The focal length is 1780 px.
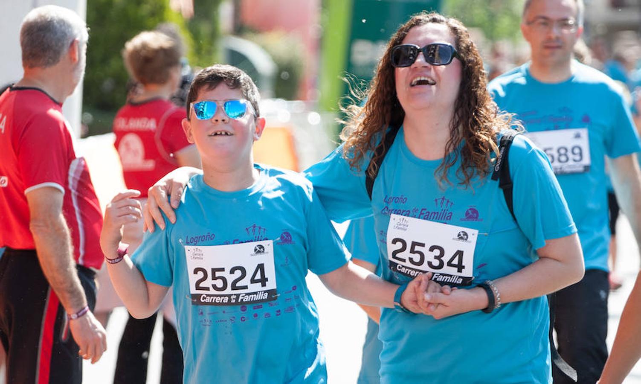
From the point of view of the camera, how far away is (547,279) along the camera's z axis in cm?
585

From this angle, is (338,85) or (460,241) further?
(338,85)

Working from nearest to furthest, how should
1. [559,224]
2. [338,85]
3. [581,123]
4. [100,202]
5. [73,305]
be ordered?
[559,224] < [73,305] < [581,123] < [100,202] < [338,85]

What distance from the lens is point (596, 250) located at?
8.92 metres

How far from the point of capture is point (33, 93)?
7531 millimetres

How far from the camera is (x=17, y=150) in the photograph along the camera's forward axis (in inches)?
288

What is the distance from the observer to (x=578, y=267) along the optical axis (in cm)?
593

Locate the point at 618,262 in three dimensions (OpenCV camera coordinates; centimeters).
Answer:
(345, 82, 2064)

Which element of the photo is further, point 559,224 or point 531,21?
point 531,21

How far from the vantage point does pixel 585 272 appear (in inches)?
351

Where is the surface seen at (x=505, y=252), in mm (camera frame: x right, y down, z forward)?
(618, 202, 5957)

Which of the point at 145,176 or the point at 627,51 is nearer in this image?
the point at 145,176

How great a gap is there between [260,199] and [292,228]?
15 cm

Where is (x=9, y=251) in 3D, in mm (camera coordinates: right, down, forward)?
(-1349, 260, 7715)

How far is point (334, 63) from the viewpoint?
2598 centimetres

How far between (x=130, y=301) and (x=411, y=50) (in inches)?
50.8

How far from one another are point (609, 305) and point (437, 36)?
10.4m

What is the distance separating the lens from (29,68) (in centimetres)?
770

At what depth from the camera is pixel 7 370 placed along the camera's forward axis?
764 cm

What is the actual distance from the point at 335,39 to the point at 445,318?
1984cm

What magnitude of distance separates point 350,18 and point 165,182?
19.1 metres

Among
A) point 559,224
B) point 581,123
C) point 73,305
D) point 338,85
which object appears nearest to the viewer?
point 559,224

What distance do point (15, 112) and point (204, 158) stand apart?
153 cm
